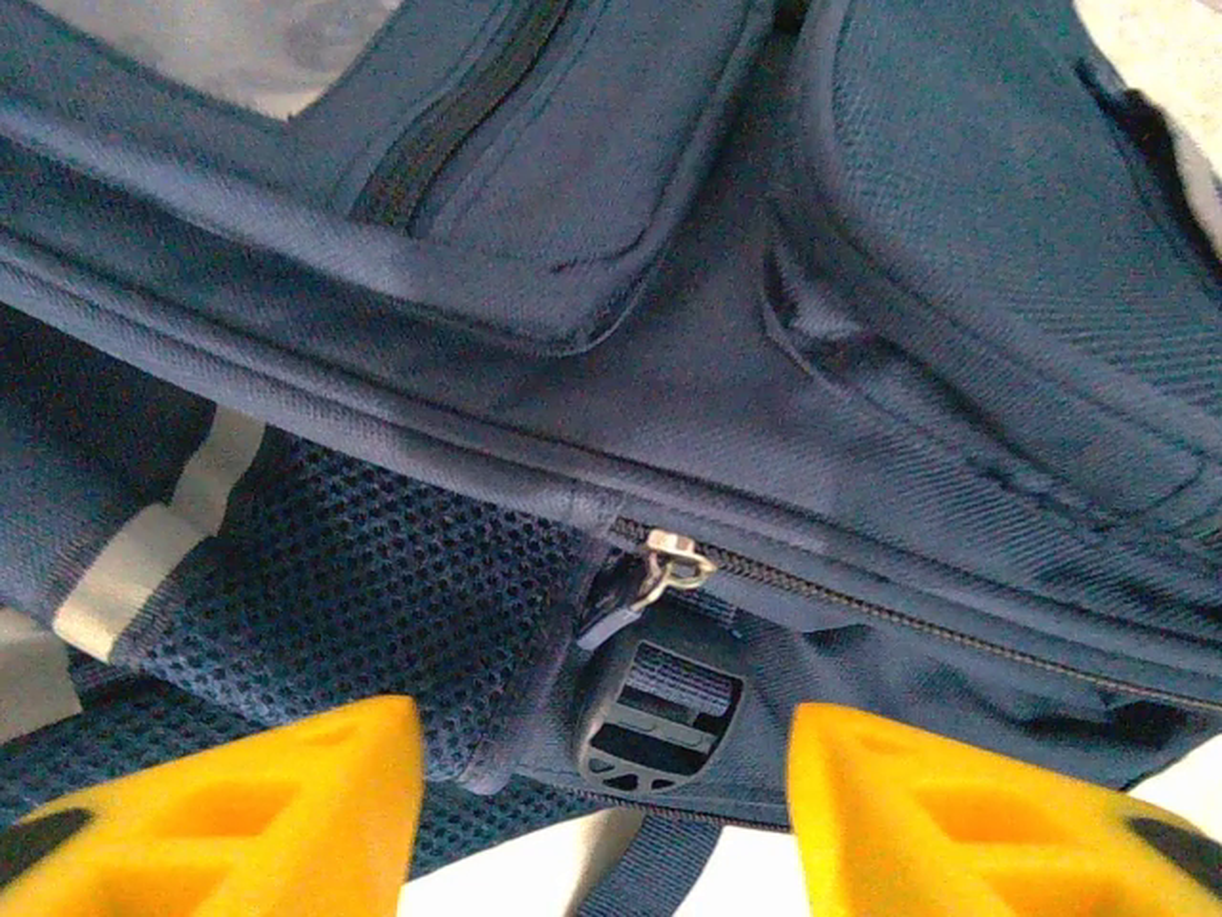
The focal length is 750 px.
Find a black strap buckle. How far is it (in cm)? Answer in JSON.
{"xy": [663, 688], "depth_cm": 15.0}
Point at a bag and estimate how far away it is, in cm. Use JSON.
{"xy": [722, 497], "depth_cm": 12.4}
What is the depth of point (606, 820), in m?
0.206
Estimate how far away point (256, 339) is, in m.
0.118
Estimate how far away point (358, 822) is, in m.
0.073
